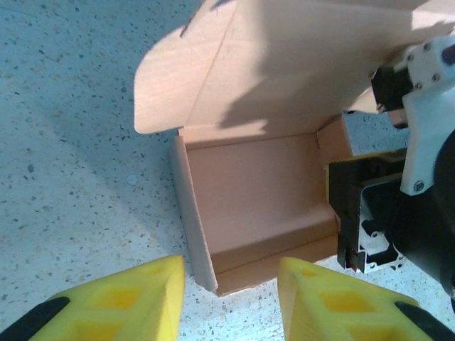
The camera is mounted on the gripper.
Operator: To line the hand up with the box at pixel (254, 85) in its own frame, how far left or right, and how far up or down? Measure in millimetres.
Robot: Shift 12 millimetres right and 46 millimetres up.
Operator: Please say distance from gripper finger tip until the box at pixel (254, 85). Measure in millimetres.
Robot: Looks like 97 millimetres.
